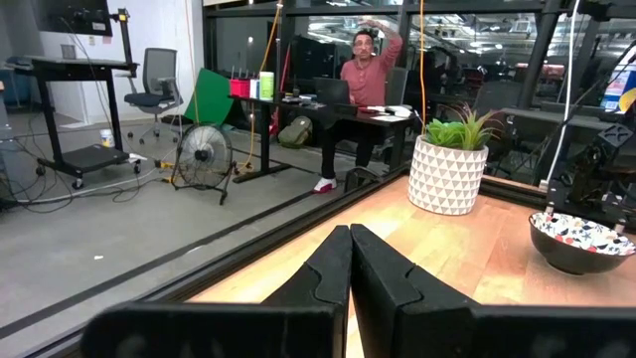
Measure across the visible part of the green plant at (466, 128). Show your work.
True size ≈ 11.1 cm
Opposite edges: (431, 123), (493, 133)
Size in the image = √((493 − 431)² + (133 − 123)²) = 63 px
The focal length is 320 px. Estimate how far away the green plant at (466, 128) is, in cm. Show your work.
Distance = focal length × true size ÷ size in the image = 320 × 11.1 ÷ 63 = 56.4 cm
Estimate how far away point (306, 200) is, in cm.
263.1
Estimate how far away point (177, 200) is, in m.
2.443
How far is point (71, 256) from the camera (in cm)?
170.1
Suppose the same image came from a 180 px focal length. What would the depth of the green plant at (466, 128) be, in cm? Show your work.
Distance = focal length × true size ÷ size in the image = 180 × 11.1 ÷ 63 = 31.7 cm
